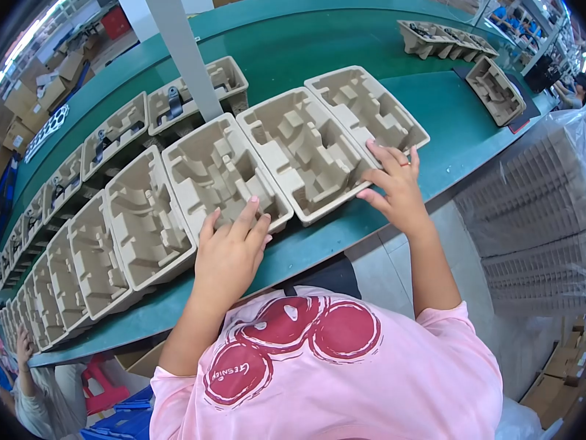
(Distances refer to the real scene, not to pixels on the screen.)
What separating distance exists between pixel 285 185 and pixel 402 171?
0.178 meters

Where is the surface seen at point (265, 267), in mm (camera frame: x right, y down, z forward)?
(-50, 85, 398)

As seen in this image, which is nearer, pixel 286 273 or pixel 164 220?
pixel 164 220

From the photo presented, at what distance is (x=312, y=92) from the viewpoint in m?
0.363

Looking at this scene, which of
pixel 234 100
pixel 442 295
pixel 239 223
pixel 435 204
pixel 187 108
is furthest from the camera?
pixel 435 204

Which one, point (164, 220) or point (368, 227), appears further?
point (368, 227)

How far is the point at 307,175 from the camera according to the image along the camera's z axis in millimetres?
436

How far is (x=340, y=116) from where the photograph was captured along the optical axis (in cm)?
34.7

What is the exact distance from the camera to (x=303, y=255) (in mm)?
401

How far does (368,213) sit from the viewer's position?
1.395 ft

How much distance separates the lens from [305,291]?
1.617 ft

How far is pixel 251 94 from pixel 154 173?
489 millimetres

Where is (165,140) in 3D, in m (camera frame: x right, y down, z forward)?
(-0.318, -0.198, 0.470)

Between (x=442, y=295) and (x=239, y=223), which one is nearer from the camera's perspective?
(x=239, y=223)

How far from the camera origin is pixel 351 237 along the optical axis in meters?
0.411

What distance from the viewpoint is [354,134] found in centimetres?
34.1

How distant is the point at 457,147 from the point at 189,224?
64.5 cm

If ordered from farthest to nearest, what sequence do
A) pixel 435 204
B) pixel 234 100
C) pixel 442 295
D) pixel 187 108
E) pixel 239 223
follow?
1. pixel 435 204
2. pixel 234 100
3. pixel 187 108
4. pixel 442 295
5. pixel 239 223

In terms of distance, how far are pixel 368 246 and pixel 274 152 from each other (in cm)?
95.4

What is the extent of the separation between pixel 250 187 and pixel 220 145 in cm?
11.2

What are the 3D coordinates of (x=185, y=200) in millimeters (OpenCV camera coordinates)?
(-164, -29, 314)

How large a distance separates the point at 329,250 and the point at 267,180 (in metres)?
0.172

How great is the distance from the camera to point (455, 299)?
1.051ft
